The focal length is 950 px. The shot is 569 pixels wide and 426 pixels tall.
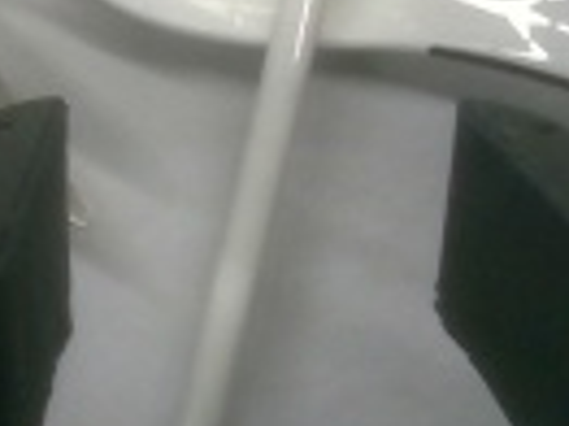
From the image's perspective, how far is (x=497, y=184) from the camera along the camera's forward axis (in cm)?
9.1

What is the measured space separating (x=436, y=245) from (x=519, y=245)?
0.194 feet

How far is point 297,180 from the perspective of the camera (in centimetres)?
14.9

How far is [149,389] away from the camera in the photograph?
14.6 cm

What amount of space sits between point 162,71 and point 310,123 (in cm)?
2.5

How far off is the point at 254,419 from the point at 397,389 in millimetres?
22

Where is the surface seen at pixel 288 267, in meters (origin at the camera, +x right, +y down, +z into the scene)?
(0.000, 0.008, 0.148)

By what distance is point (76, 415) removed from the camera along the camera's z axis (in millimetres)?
146

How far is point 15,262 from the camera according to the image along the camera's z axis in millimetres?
74

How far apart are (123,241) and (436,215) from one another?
0.048 m

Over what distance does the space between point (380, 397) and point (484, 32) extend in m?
0.055

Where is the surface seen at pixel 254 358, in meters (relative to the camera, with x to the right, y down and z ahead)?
(-0.005, 0.022, 0.146)

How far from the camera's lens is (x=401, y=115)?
0.490 feet

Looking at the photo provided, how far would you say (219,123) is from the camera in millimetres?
151

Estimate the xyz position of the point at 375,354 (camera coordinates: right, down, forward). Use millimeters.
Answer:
(13, 20, 146)

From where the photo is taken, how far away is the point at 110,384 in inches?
5.77

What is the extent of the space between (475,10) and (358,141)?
0.088 feet

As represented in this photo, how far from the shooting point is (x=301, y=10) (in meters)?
0.138
